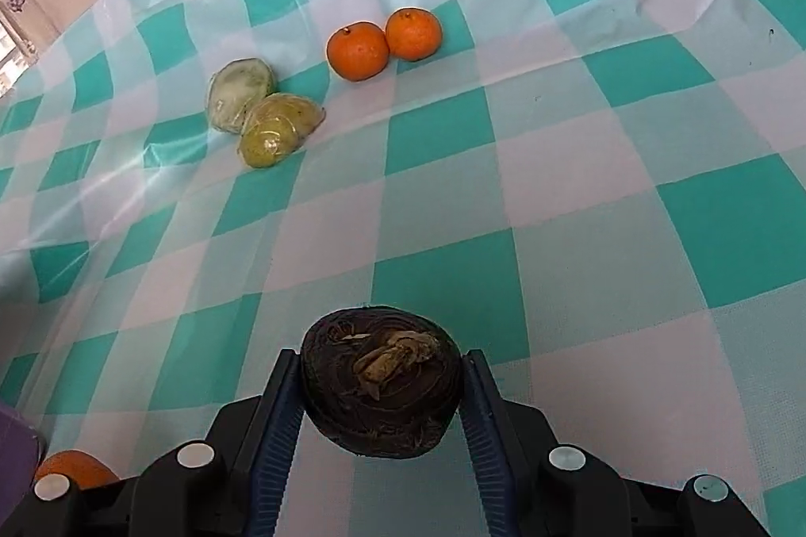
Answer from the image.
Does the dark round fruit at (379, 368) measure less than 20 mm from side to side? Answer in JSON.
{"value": false}
